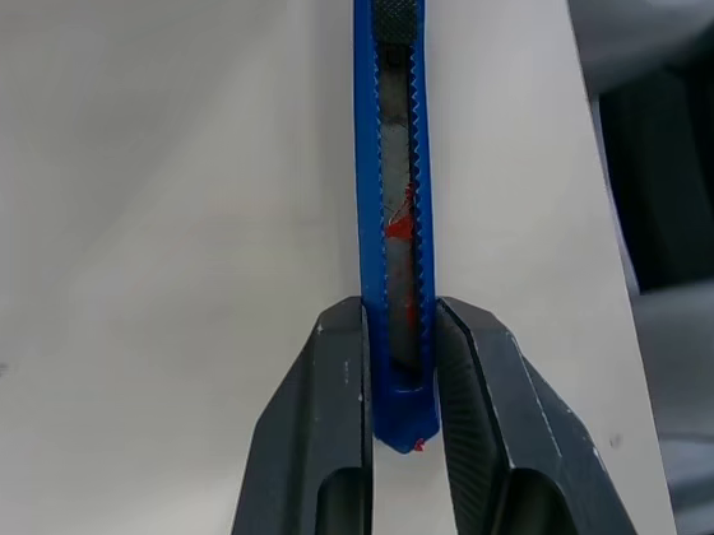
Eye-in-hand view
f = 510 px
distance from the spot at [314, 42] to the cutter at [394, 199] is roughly 4.4 cm
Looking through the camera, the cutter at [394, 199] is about 10.0 cm away.
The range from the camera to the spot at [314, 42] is 11.5 cm.
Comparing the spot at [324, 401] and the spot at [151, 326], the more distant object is the spot at [151, 326].
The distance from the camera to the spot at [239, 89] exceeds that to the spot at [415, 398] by 2.1 cm.
